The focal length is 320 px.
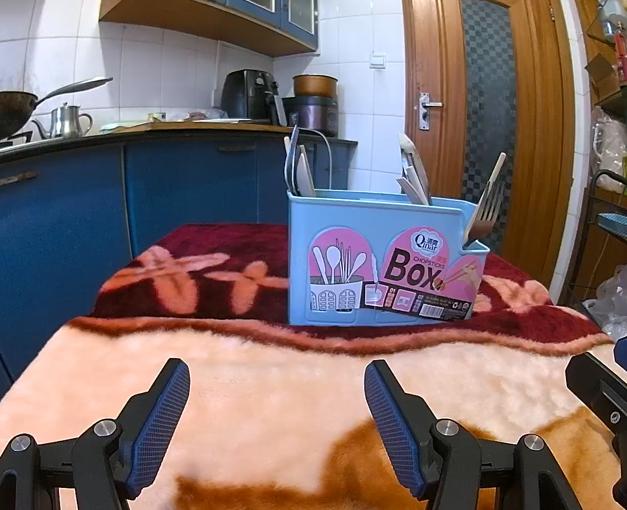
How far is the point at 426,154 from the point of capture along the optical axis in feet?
4.475

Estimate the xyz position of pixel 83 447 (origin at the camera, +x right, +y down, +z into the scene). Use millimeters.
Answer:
(-56, 47, 52)

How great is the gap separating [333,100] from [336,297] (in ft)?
4.722

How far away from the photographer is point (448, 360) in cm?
21.9

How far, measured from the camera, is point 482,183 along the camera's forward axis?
1.310 metres

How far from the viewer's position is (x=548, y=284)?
1.265 meters

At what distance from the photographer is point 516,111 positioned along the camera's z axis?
3.736 ft

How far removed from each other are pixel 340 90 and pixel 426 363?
64.95 inches

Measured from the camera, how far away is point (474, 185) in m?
1.329

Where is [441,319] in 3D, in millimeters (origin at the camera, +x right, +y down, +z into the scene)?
(123, 59, 281)

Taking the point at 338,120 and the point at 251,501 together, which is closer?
the point at 251,501

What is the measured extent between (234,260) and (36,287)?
44.3cm

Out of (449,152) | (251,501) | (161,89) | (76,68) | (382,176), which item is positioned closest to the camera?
(251,501)

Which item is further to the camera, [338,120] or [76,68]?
[338,120]

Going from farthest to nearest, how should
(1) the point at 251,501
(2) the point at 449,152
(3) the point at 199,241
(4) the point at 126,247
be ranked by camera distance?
(2) the point at 449,152 > (4) the point at 126,247 > (3) the point at 199,241 > (1) the point at 251,501

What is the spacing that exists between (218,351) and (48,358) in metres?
0.144

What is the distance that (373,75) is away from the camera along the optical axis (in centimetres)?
144.3

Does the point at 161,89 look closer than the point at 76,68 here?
No

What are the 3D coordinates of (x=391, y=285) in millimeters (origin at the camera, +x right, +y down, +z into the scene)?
(66, 25, 259)

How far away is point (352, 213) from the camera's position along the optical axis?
0.239 meters

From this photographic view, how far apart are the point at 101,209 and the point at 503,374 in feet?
2.343

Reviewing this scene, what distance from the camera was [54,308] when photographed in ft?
1.584

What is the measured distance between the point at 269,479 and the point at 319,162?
129.7 cm
